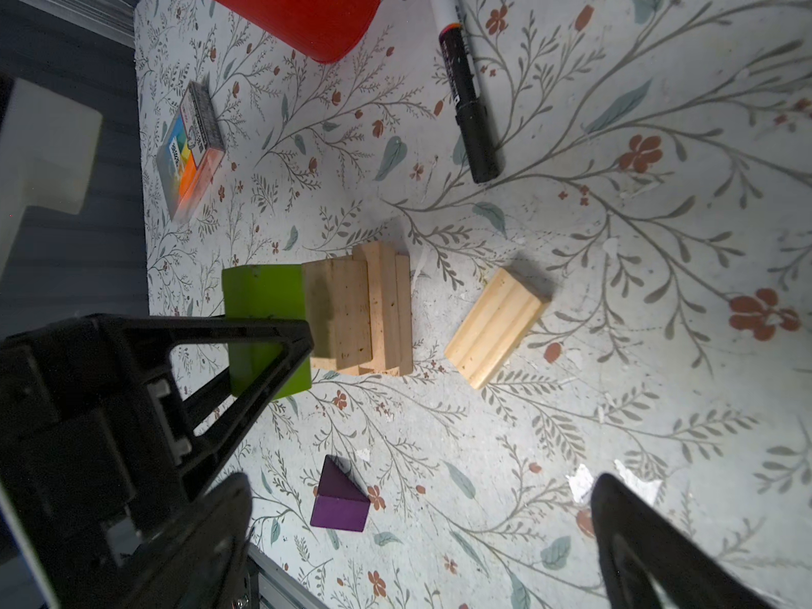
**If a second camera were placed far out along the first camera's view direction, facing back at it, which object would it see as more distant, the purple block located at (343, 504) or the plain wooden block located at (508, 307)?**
the plain wooden block

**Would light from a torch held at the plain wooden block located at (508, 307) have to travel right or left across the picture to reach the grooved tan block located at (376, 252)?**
left

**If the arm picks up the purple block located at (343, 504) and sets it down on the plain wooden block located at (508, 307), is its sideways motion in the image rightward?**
yes

